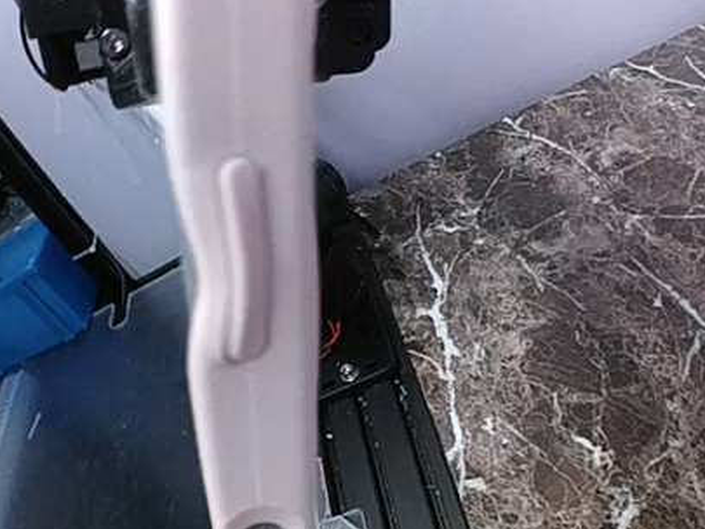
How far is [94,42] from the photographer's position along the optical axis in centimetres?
14.4

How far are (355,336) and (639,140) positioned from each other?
0.312m

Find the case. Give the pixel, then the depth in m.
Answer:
(239, 272), 0.051 m

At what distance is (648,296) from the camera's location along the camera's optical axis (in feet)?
1.236

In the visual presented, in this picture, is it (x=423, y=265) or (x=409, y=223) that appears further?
(x=409, y=223)

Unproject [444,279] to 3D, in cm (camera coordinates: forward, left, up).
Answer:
(47.7, -7.4, -1.2)

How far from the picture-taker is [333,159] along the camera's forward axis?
65.0cm

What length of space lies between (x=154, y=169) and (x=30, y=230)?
217mm

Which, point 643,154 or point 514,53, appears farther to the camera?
point 514,53

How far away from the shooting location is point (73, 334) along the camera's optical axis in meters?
0.656

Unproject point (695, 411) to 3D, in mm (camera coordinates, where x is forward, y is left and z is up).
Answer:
(302, -201, -81)

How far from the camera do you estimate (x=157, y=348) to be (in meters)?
0.571

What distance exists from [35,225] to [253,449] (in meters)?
0.745

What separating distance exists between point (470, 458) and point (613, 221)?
0.221 metres

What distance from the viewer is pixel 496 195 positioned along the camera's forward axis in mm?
527

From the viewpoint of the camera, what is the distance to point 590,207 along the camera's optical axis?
463 mm

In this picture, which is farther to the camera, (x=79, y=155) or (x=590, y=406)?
(x=79, y=155)

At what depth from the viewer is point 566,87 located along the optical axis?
655 mm
